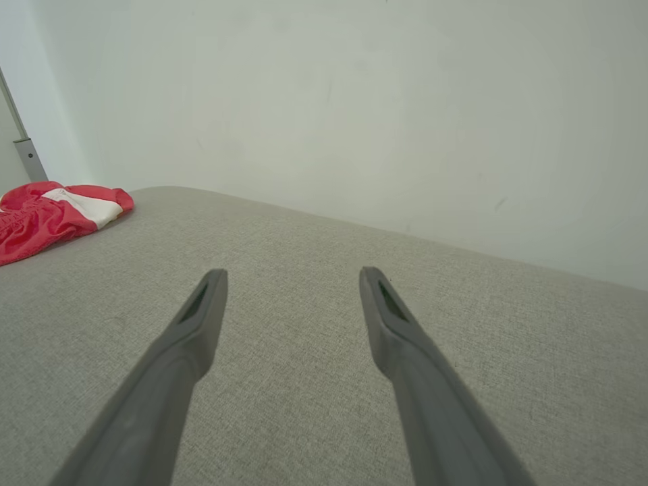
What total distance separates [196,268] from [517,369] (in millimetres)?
254

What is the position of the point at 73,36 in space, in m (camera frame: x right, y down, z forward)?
(-0.604, -0.499, 0.784)

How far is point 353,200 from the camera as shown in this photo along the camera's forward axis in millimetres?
586

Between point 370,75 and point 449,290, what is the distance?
35.8 cm

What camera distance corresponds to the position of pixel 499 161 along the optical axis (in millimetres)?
455

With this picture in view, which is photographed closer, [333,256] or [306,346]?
[306,346]

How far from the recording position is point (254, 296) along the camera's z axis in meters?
0.255

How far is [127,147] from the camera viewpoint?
33.41 inches

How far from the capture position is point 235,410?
17.3 cm

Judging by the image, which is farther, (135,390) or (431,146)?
(431,146)

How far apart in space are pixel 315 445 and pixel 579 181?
443mm

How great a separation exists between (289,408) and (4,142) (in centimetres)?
113.5

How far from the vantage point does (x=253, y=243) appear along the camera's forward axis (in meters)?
0.339

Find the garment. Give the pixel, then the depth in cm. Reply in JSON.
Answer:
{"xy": [31, 223], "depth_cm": 36.0}

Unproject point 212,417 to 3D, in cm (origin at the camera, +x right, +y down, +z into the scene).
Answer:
(-6.0, 9.4, 16.9)

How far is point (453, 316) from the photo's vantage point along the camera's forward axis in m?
0.239

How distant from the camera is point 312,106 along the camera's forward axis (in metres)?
0.554

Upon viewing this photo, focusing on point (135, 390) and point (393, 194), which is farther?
point (393, 194)
